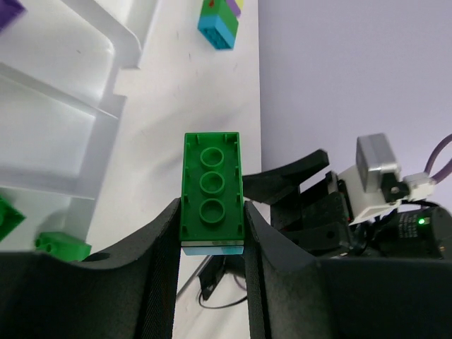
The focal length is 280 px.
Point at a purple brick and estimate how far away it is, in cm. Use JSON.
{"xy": [11, 13], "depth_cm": 18.5}
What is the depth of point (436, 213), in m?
0.257
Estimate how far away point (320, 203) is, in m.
0.279
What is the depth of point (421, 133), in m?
0.579
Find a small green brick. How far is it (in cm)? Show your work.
Pixel: (212, 190)
Edges: (182, 189), (241, 189)
Apparent size = 241 − 182 = 59 px
True size ≈ 3.0 cm
Distance = focal length × true size / apparent size = 280 × 3.0 / 59 = 14.2 cm
